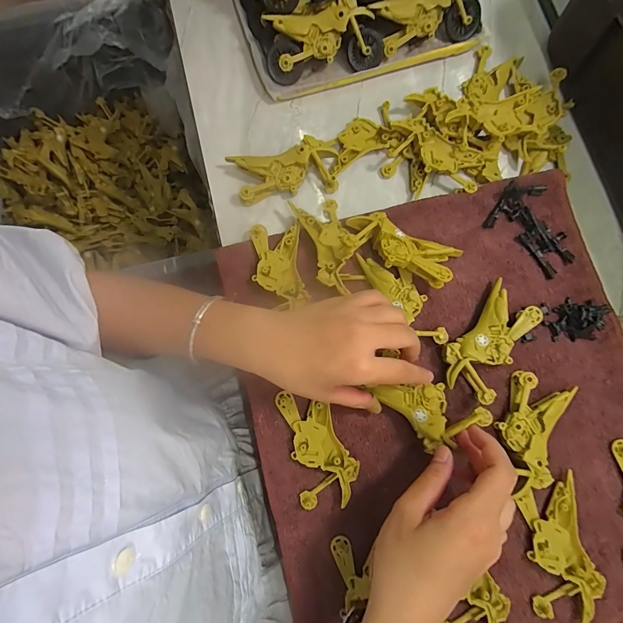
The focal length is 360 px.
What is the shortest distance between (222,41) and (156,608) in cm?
49.3

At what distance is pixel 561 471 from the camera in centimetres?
29.8

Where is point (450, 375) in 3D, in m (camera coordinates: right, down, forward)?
(0.117, 0.054, 0.300)

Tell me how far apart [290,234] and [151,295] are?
13.4 cm

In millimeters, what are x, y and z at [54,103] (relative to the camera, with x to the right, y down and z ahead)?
(-458, -373, 636)

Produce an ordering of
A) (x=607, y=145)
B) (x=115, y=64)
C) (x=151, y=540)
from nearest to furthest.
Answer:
(x=151, y=540), (x=607, y=145), (x=115, y=64)

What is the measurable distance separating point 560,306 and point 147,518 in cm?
36.0

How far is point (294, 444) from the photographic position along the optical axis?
30.2cm

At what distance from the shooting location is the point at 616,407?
12.07 inches

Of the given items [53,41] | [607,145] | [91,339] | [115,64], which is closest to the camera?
[91,339]

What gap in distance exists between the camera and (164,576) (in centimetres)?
20.3

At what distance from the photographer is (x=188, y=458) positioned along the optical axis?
0.839 ft

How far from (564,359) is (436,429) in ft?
0.461

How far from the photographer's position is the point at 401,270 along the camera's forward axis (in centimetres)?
32.5

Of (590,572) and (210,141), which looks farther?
(210,141)

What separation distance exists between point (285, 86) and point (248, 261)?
0.189 meters

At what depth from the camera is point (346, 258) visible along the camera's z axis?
0.329m

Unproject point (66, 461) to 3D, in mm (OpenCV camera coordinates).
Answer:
(-119, 73, 173)

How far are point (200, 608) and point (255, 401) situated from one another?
0.142 metres

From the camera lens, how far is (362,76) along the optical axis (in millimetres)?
368

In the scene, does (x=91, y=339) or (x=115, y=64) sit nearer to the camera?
(x=91, y=339)

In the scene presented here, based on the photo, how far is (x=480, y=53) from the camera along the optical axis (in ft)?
1.224

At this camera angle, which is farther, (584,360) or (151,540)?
(584,360)
